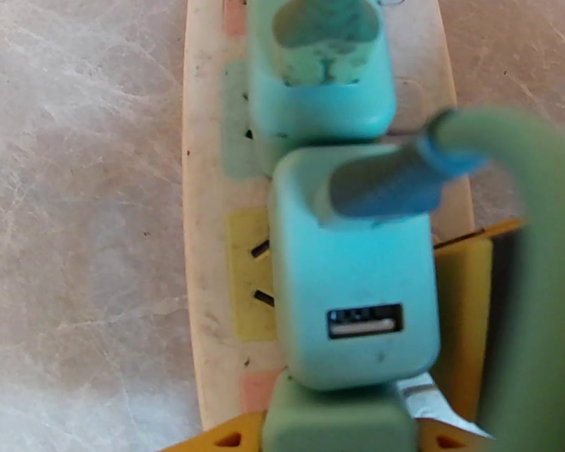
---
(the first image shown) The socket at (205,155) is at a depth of 121 mm.
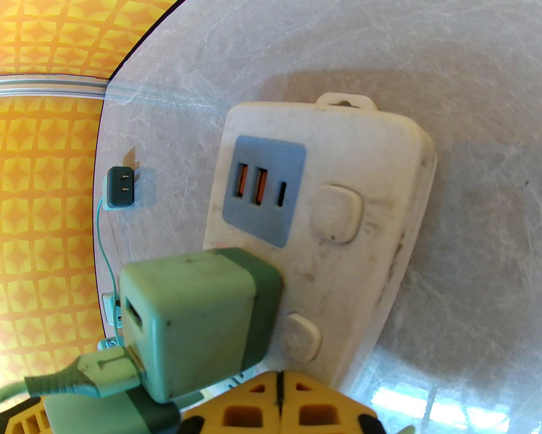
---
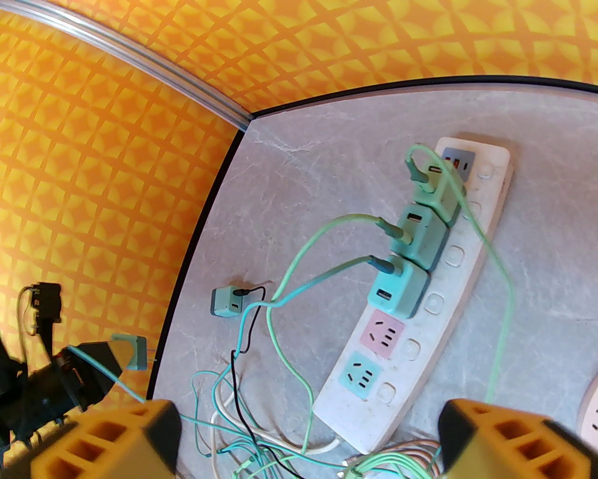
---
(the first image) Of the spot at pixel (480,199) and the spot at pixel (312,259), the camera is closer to the spot at pixel (312,259).
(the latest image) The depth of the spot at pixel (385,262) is 207 mm.
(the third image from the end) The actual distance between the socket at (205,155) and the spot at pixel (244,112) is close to 15 mm.
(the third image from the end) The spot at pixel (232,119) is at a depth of 122 mm.
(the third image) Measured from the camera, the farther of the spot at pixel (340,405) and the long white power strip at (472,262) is the spot at pixel (340,405).
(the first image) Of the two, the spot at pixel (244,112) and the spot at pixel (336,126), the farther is the spot at pixel (244,112).
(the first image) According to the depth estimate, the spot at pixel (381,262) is 74 mm from the camera.
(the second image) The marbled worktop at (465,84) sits 69 mm from the camera.
